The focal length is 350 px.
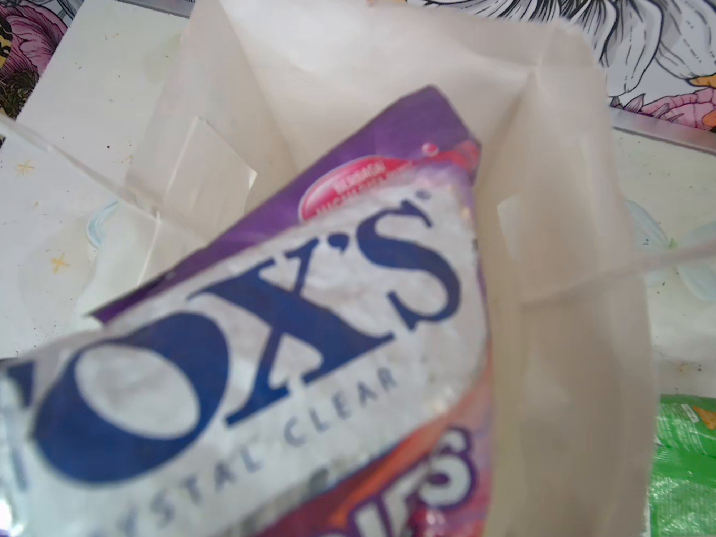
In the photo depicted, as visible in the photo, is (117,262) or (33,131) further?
(33,131)

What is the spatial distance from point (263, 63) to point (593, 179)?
0.123m

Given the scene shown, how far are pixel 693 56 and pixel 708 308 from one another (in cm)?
22.3

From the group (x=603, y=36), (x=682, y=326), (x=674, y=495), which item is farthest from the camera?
(x=603, y=36)

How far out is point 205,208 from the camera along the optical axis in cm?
13.5

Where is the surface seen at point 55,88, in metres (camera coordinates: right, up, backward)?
(-0.395, 0.219, -0.451)

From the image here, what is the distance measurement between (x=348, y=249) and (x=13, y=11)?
0.676m

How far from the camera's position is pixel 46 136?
43.1cm

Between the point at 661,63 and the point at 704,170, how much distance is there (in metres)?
0.110

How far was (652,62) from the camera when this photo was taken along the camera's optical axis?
39.3 cm

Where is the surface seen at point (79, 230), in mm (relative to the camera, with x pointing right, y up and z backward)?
(-327, 41, -393)

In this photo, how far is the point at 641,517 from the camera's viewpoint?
0.294 ft

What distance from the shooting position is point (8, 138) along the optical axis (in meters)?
0.430

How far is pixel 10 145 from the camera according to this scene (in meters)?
0.428

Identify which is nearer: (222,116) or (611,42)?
(222,116)

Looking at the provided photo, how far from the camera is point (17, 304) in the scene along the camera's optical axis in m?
0.367

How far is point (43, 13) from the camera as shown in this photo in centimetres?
50.0

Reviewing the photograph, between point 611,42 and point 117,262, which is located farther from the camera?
point 611,42

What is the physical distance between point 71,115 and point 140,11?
0.164 metres

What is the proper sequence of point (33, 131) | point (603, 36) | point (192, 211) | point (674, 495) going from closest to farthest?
1. point (192, 211)
2. point (674, 495)
3. point (603, 36)
4. point (33, 131)

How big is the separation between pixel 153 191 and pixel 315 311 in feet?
0.279

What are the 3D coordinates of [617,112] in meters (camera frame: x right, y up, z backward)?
(0.290, 0.162, -0.441)

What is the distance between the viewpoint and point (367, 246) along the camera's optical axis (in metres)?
0.073
